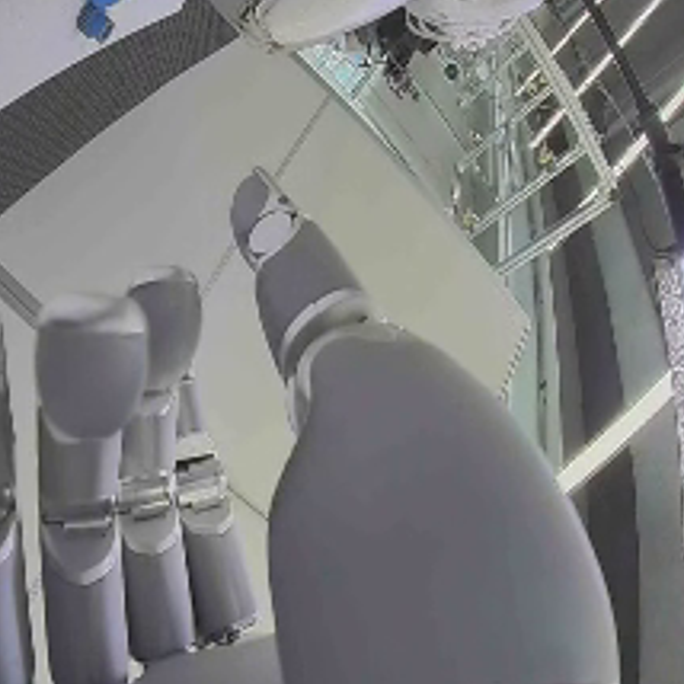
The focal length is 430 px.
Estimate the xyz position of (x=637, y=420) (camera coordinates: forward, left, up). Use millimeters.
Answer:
(1283, -1013, -190)

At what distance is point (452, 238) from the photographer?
1284 mm

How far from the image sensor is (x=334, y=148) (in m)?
1.193

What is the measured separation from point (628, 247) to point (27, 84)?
2.756 m

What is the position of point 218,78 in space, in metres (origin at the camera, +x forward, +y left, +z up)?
(1.096, 0.326, 0.602)

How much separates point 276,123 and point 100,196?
20.09 inches

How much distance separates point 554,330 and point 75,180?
2.241 metres

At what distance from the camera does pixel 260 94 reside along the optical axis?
1.134 m

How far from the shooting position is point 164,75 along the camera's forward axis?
0.482 metres

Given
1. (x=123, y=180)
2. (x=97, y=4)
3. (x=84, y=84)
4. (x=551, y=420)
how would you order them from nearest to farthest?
(x=97, y=4) < (x=84, y=84) < (x=123, y=180) < (x=551, y=420)

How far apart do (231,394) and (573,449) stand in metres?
1.686

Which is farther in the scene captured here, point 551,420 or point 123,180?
point 551,420

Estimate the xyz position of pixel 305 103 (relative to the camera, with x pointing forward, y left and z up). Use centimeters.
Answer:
(117.4, 9.2, 55.2)

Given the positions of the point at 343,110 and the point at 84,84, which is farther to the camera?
the point at 343,110

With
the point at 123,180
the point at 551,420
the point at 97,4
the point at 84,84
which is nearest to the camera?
the point at 97,4

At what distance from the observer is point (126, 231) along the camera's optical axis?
1017 mm

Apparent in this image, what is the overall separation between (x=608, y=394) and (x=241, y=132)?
1942mm

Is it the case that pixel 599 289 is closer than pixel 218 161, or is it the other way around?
pixel 218 161

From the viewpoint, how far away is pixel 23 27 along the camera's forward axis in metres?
0.187

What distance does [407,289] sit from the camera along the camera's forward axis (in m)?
1.238

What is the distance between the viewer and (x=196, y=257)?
1.067 m

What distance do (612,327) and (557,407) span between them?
1.700 feet

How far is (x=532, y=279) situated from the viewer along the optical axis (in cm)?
244.5
